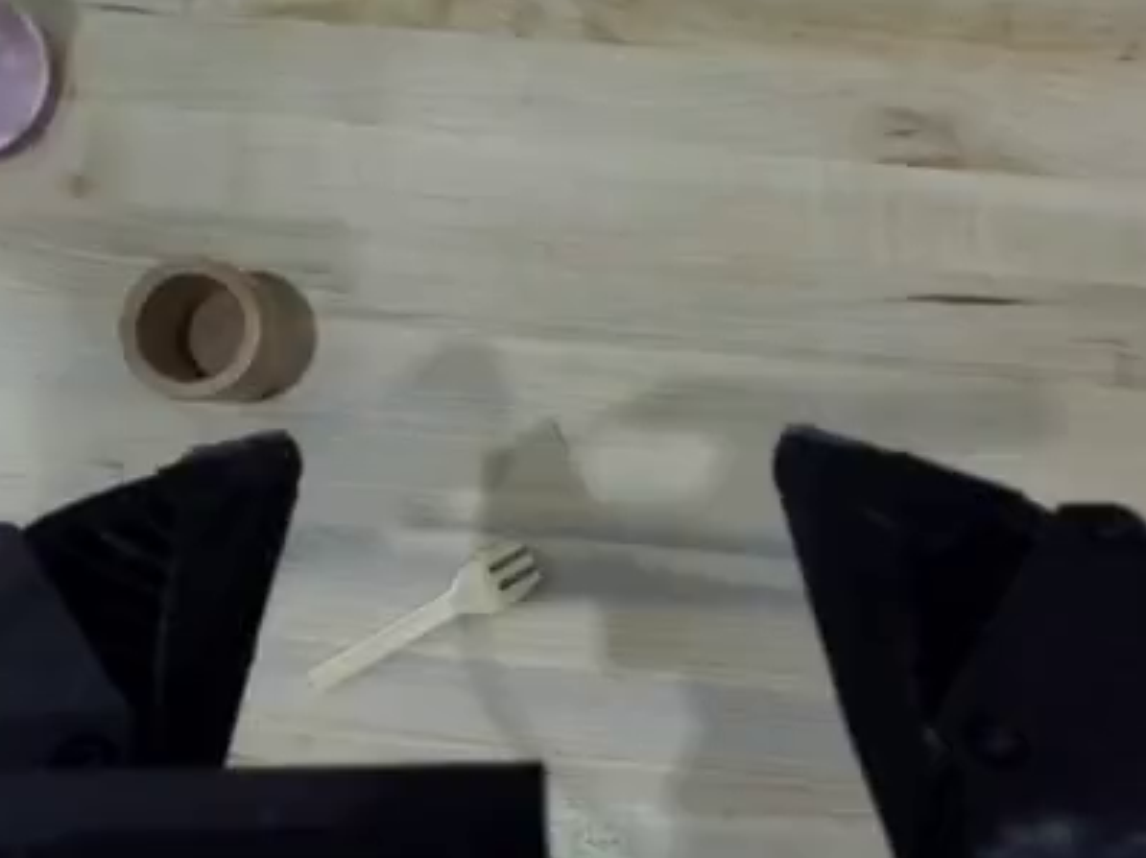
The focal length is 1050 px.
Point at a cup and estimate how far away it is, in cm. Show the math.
Position in the image: (205, 329)
Edges: (119, 332), (315, 332)
Apparent span = 315 − 119 = 196 px
Real span ≈ 8.1 cm
Depth = focal length × real span ÷ apparent span = 1050 × 8.1 ÷ 196 = 43.4 cm
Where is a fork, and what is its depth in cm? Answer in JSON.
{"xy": [427, 617], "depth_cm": 46.7}
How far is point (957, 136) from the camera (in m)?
0.471
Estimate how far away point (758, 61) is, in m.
0.476
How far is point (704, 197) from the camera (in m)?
0.474
